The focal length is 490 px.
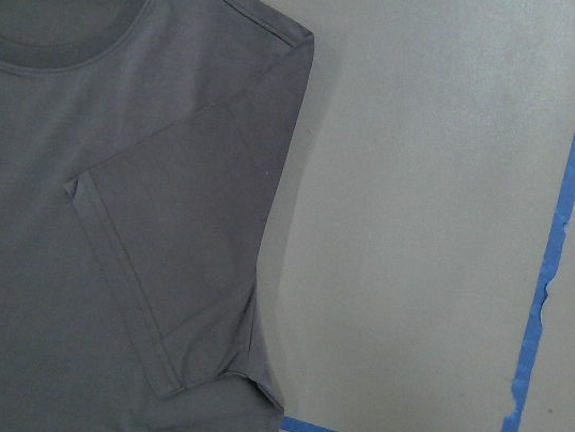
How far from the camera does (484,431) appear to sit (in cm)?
32.0

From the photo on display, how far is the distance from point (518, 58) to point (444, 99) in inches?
2.16

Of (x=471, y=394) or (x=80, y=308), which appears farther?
(x=80, y=308)

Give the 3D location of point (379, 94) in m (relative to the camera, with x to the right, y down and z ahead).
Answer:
(0.064, -0.084, 0.342)

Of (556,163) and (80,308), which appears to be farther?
(80,308)

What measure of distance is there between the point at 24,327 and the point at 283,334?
198 millimetres

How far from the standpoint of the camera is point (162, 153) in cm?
36.3

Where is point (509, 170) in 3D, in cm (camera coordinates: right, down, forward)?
(14.6, -3.0, 32.6)

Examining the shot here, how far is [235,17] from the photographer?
1.182ft

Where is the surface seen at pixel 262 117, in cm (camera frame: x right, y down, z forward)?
(-1.8, -7.1, 35.4)

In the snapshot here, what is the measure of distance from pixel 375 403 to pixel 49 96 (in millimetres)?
329

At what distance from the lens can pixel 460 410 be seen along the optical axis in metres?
0.32

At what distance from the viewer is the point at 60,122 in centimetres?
37.7

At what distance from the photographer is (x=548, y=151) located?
0.32 m

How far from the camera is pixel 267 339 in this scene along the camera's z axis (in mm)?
345

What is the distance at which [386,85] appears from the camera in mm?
342

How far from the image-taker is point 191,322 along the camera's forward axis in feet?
1.16

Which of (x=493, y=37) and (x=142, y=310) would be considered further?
(x=142, y=310)

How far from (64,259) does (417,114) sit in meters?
0.28

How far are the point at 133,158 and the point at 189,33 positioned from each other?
0.10 meters

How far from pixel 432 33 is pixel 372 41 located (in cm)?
4.1
